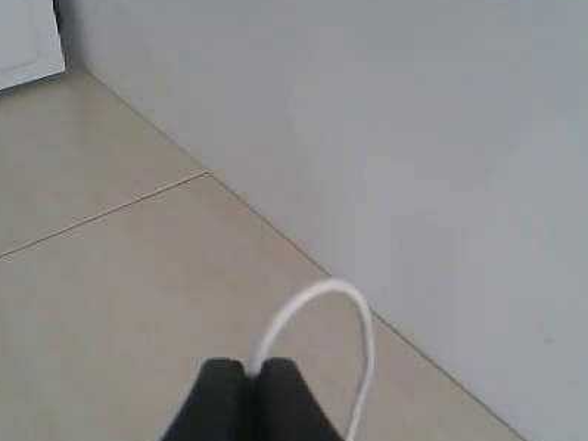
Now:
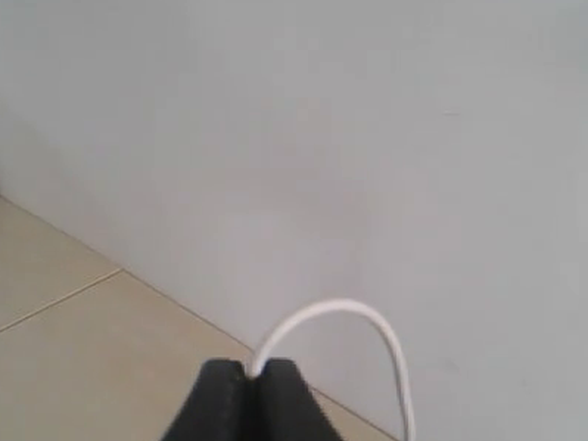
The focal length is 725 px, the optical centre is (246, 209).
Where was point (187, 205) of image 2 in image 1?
[280, 120]
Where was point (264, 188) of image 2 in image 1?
[366, 116]
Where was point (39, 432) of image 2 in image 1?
[111, 335]
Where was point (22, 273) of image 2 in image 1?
[108, 164]
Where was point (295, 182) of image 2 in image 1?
[402, 116]
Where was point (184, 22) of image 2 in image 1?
out of view
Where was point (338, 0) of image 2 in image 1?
out of view
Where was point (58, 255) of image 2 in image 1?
[144, 148]
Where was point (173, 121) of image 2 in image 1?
[274, 28]
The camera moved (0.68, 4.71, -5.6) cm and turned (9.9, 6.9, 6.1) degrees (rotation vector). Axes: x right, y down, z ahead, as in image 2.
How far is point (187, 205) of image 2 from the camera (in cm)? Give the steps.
Match in image 1: (280, 120)
Lens distortion: small
Corrected for the turn = (280, 120) rotated by (-9.9, -6.9, -6.1) degrees = (190, 247)
Parallax in y = 247 - 205 = 42 px
Pixels from centre = 247 - 209 = 38 px
Depth = (focal length * move down - pixels from centre * move ahead) / parallax = (725 * 4.71 - 38 * (-5.6)) / 42 = (3414.75 - (-212.8)) / 42 = 3627.55 / 42 = 86.4 cm
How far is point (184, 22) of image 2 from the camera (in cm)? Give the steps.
Match in image 1: out of view, so can't triangulate
Depth by eye ~ 73.4 cm
